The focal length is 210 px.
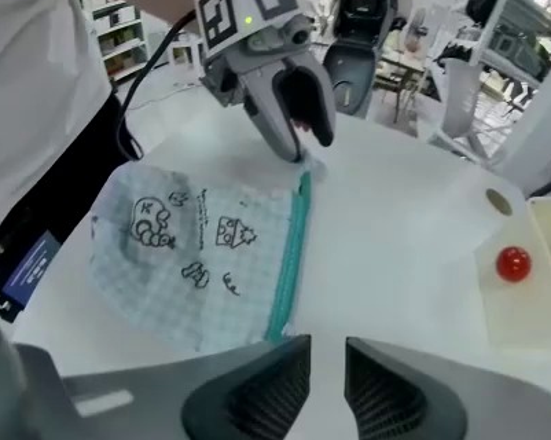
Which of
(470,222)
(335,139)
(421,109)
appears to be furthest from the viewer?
(421,109)

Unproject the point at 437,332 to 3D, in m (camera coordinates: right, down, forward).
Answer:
(0.124, 0.090, 0.115)

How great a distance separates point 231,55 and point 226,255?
169 mm

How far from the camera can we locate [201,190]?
6.81 inches

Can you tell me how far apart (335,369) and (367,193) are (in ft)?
0.572

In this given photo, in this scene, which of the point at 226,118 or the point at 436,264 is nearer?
the point at 436,264

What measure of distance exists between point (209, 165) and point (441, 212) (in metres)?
0.275

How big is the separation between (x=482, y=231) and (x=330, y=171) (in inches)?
8.08

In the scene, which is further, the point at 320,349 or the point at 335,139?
the point at 335,139

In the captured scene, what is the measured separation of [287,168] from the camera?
0.233 meters

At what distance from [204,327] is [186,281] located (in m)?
0.033

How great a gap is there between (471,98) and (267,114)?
1.356 meters

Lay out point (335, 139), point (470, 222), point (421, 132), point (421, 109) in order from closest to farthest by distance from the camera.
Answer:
point (470, 222) < point (335, 139) < point (421, 132) < point (421, 109)

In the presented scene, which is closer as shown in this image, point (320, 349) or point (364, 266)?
point (320, 349)

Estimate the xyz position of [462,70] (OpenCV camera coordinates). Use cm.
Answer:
(86.1, -79.0, 63.3)

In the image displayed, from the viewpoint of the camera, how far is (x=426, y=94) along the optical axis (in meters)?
2.745

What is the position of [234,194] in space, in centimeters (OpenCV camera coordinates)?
(-3.4, -2.1, 17.1)

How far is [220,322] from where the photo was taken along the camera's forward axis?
11.8cm

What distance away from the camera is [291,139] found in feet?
0.586

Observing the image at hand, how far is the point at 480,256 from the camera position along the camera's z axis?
0.145 m

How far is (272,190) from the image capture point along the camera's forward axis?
211mm

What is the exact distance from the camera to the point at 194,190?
17.3 centimetres

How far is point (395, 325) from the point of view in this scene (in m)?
0.125
